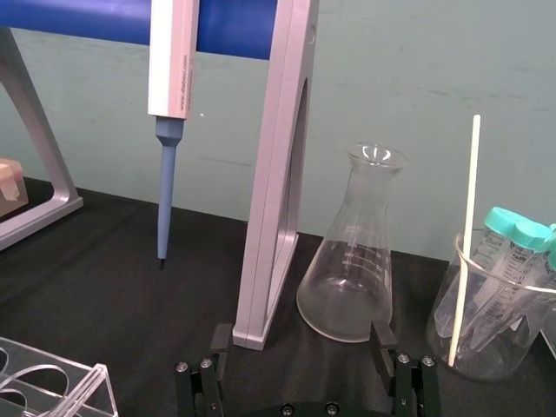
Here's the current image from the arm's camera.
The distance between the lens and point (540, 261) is 21.7 cm.
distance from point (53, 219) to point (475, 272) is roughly 42.9 cm
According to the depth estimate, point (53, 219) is 39.1 cm from the camera.
